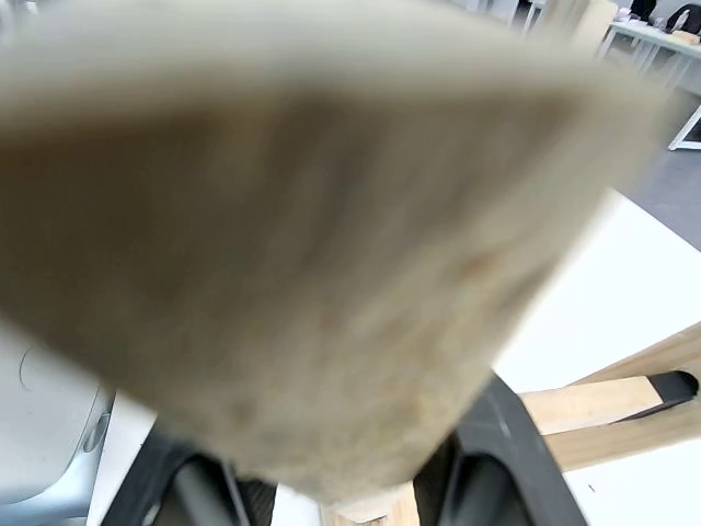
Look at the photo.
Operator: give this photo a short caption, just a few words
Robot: blurry pale object held close to the camera
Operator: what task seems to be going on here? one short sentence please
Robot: the gripper seems to be picking up or moving a pale, wood-coloured piece over a white table.
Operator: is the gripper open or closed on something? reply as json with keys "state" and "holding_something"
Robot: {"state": "partly open, closed around an object", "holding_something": true}
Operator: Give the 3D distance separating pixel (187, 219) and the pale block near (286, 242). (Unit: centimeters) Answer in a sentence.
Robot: It comes to 1.5 cm.
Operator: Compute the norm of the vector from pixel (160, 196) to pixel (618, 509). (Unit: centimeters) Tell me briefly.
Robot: 30.8 cm
